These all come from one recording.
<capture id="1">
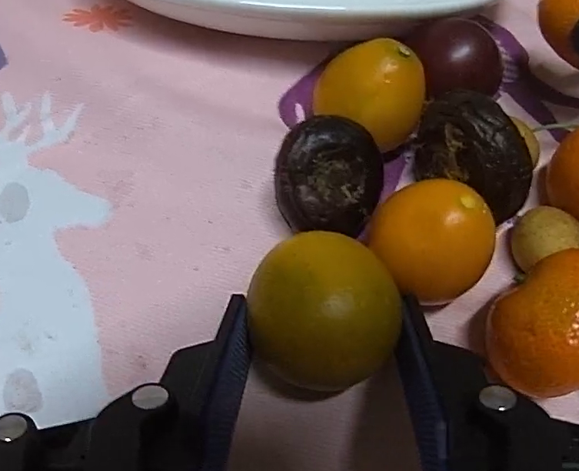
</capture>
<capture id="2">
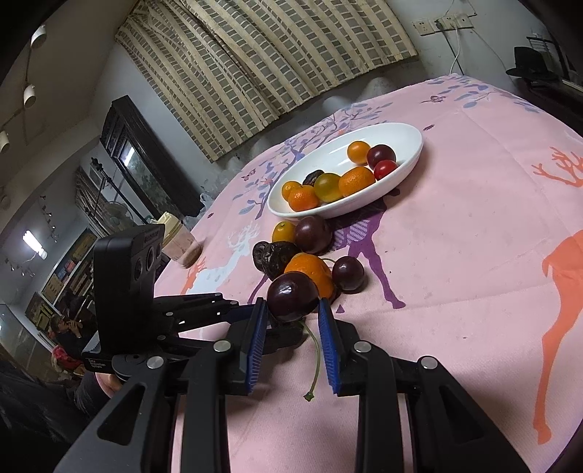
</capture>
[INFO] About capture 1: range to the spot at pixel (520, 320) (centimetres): 10.5
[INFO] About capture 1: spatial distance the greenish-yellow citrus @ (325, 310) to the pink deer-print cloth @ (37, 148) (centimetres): 12.5
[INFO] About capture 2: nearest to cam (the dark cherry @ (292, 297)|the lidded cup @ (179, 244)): dark cherry
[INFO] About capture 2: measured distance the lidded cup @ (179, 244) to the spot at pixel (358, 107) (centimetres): 64.6
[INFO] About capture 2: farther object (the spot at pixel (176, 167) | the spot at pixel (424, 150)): spot at pixel (176, 167)
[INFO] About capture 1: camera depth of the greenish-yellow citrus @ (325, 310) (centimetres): 10.1
